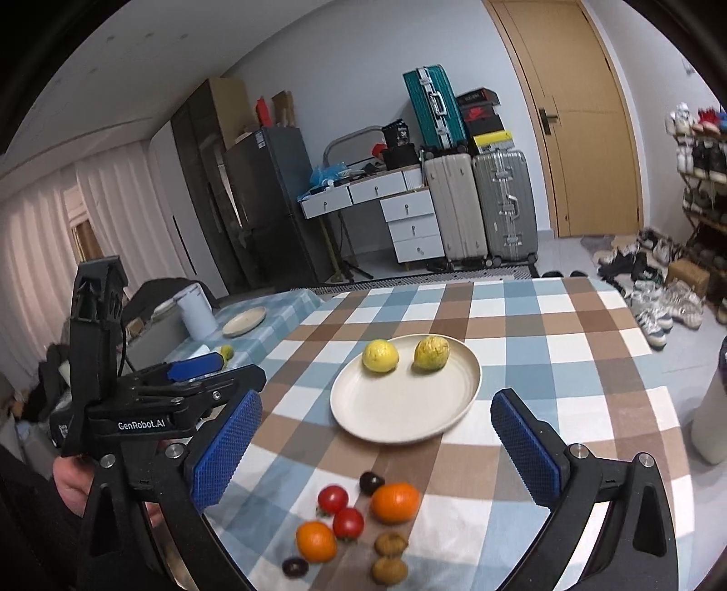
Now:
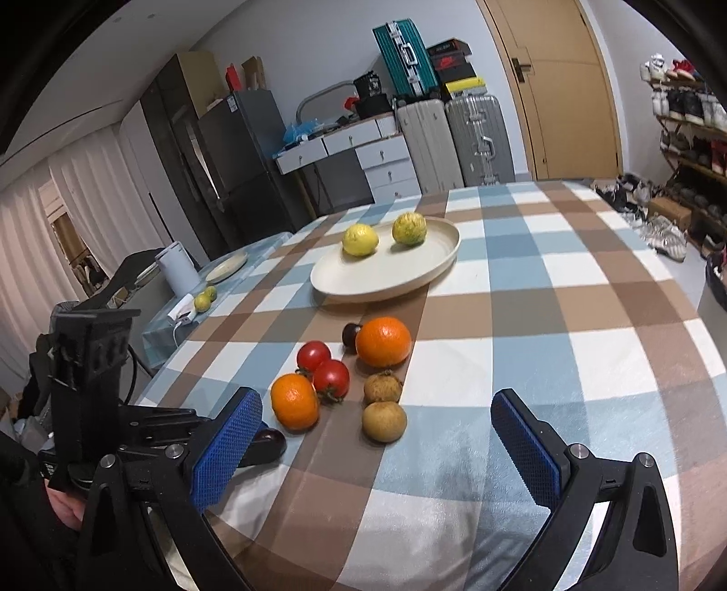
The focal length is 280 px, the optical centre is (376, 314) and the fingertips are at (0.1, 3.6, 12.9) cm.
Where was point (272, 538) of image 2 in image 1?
out of view
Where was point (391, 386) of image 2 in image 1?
[398, 547]
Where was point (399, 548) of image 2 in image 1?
out of view
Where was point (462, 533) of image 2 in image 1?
out of view
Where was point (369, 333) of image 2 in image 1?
[384, 500]
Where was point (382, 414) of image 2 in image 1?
[389, 570]
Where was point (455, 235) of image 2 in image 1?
[476, 366]
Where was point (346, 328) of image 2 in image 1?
[364, 476]
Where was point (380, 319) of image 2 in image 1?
[395, 486]
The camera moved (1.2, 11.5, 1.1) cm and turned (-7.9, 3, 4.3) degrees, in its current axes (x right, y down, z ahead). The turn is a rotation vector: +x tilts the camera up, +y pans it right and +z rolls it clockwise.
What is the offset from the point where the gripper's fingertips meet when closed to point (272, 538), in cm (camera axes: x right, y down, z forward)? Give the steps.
Match in image 1: out of view, so can't triangulate
Estimated depth ~ 12.9 cm
Right of the camera ~ -6.9 cm
Down from the camera ~ 14.8 cm
Offset = (right, down, depth) - fingertips = (-6.9, 14.8, 12.9) - (0.1, 3.6, 12.9) = (-7.0, 11.2, 0.0) cm
Would the fingertips close on that exact spot? no
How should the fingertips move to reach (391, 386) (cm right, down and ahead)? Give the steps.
Match in image 1: (398, 547)
Lens distortion: too large to triangulate
Estimated depth ~ 18.5 cm
Right of the camera = (x - centre x) * depth / focal length = (391 - 376) * 18.5 / 280 = 1.0 cm
Down from the camera = (y - centre y) * depth / focal length = (386 - 314) * 18.5 / 280 = 4.8 cm
Offset = (right, down, depth) - fingertips = (1.0, 4.8, 18.5) - (0.1, 3.6, 12.9) = (0.9, 1.2, 5.6) cm
Would the fingertips close on that exact spot? no
